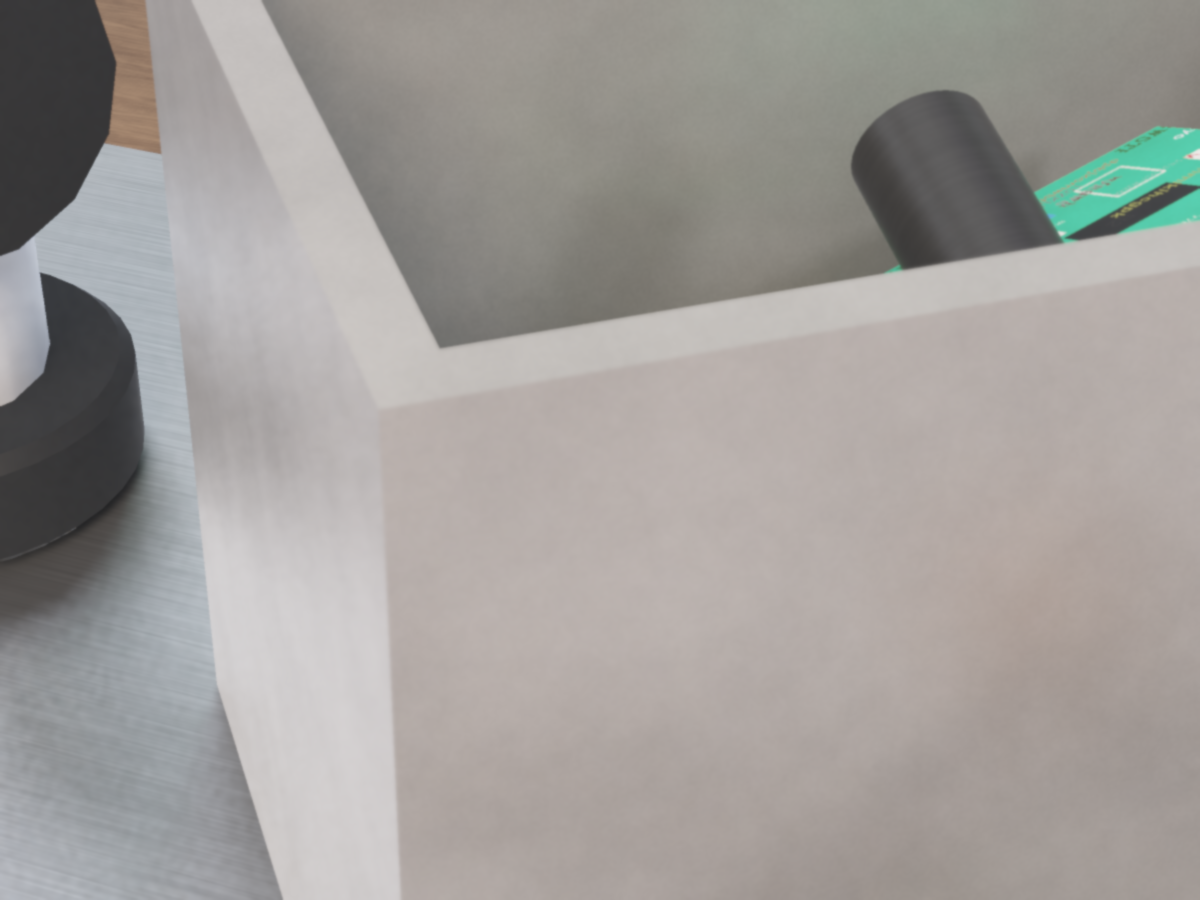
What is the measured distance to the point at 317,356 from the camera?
35.5cm

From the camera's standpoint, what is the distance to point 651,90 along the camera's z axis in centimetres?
52.3

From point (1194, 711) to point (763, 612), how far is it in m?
0.097

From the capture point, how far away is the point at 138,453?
2.187ft

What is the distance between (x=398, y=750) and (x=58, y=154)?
290 millimetres

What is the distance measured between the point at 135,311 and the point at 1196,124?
34.1 centimetres

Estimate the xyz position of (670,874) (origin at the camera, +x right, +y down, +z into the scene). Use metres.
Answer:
(0.012, 0.072, 0.389)

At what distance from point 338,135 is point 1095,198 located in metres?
0.166

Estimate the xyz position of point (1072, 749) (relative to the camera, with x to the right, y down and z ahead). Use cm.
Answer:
(8.3, 5.3, 40.5)

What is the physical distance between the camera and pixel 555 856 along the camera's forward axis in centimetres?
37.7

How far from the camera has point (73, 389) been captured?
0.642 meters

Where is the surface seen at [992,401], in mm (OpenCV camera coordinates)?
(60, -7, 351)

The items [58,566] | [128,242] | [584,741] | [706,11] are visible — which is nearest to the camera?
[584,741]

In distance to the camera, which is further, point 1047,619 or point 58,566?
point 58,566

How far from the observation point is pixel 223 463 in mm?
497

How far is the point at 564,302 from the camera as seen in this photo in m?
0.549

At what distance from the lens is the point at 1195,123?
1.906 ft

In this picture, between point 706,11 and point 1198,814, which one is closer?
point 1198,814

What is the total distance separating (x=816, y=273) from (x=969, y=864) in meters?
0.195

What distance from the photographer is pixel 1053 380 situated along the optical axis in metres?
0.353

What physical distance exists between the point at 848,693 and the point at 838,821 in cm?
3.0

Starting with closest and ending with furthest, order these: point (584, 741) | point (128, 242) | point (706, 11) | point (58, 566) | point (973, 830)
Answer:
point (584, 741) → point (973, 830) → point (706, 11) → point (58, 566) → point (128, 242)

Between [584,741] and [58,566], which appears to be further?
[58,566]
